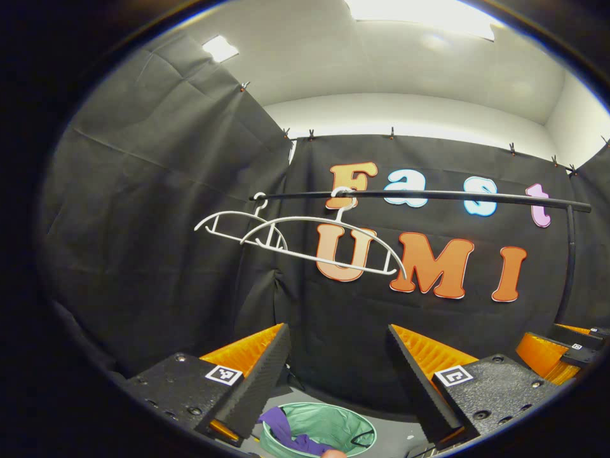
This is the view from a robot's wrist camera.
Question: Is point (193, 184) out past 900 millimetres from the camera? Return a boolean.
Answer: false

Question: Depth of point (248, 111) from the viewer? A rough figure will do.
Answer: 912 millimetres

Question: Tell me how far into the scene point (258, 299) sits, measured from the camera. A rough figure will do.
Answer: 985 millimetres

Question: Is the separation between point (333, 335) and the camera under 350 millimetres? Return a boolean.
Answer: false

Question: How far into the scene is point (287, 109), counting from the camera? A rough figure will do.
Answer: 2437 millimetres

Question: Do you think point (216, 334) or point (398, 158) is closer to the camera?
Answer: point (216, 334)

